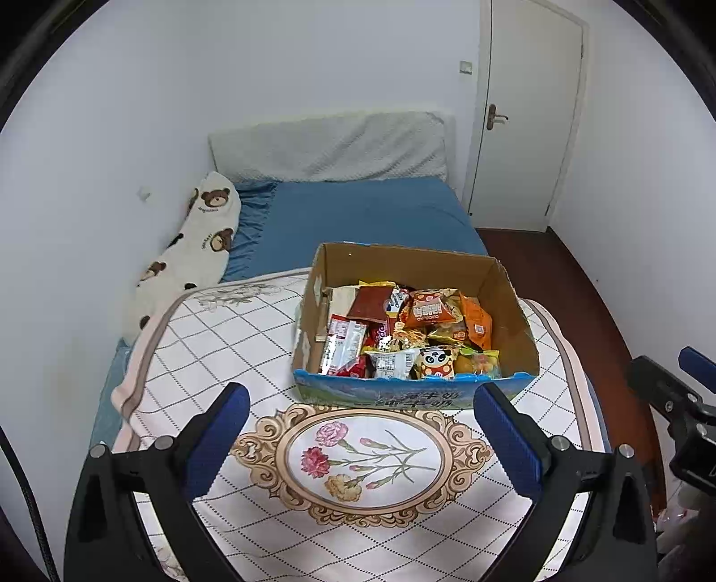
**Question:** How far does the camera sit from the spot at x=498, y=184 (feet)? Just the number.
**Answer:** 5.7

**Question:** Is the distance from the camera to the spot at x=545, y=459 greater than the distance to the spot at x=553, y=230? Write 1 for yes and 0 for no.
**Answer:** 0

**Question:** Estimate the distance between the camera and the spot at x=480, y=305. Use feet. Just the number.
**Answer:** 1.7

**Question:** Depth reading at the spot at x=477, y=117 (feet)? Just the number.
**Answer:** 4.4

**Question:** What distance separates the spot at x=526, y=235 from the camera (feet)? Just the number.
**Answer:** 6.6

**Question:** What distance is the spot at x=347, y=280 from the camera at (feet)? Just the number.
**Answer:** 1.7

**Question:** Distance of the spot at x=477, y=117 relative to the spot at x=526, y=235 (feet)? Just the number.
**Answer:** 3.7

